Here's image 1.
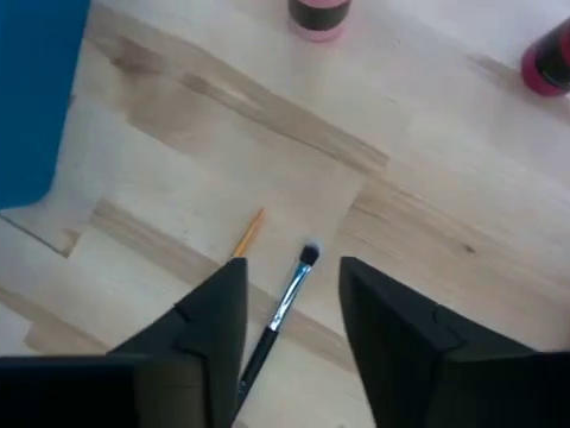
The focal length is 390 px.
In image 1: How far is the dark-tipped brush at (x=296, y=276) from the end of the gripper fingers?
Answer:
roughly 0.111 m
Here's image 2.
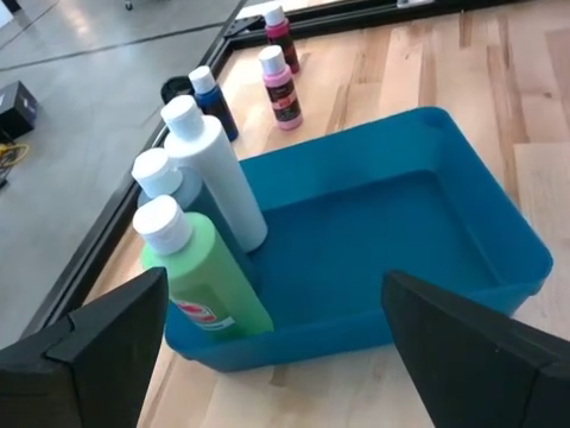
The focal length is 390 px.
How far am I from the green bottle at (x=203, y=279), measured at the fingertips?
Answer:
Looks like 0.123 m.
